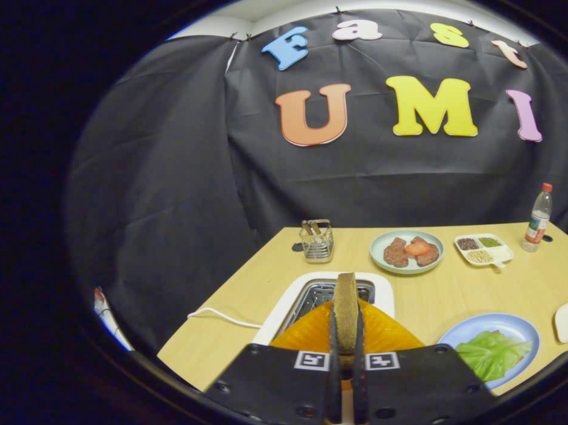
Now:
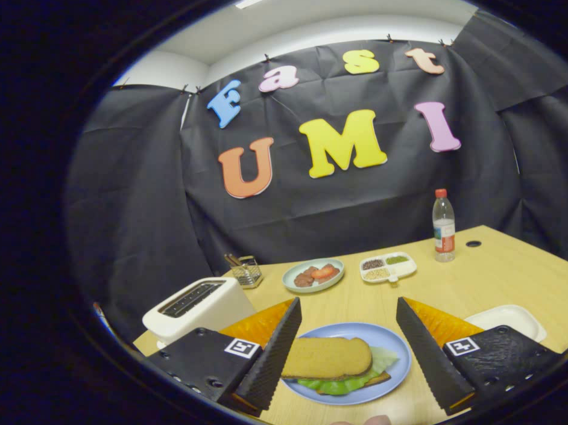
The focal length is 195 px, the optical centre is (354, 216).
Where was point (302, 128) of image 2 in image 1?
[389, 81]
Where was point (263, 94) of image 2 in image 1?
[338, 41]
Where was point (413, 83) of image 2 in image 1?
[502, 69]
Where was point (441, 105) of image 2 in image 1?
[528, 97]
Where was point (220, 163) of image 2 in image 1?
[277, 105]
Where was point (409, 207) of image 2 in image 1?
[488, 187]
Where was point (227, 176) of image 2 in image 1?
[286, 120]
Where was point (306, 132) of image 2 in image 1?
[394, 86]
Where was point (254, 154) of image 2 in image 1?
[325, 99]
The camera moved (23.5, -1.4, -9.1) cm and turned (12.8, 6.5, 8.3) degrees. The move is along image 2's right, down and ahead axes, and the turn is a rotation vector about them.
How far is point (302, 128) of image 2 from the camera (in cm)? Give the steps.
In image 1: (389, 81)
Lens distortion: too large to triangulate
Depth by eye: about 81.5 cm
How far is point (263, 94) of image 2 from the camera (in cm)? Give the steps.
In image 1: (338, 41)
Lens distortion: too large to triangulate
Depth by eye: about 76.7 cm
